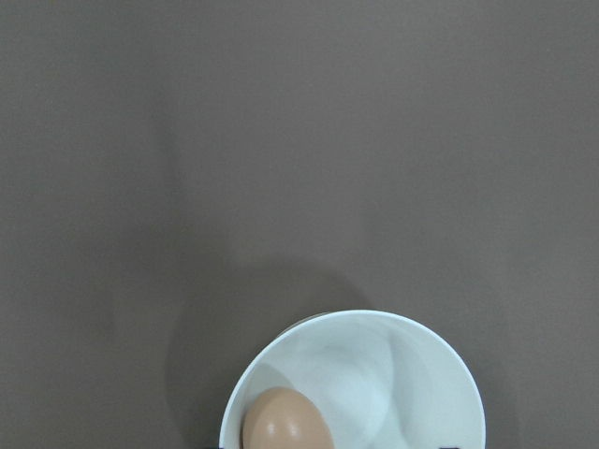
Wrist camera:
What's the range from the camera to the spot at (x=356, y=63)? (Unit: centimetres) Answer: Roughly 22.9 cm from the viewpoint.
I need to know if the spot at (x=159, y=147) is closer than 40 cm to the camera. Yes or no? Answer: yes
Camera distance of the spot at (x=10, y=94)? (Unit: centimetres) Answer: I'd say 20.9 cm.
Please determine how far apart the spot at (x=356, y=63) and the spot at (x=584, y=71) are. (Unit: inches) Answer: Roughly 5.2 in.
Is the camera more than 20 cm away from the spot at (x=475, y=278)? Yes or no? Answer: yes
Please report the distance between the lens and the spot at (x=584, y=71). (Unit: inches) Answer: Estimated at 9.7 in.
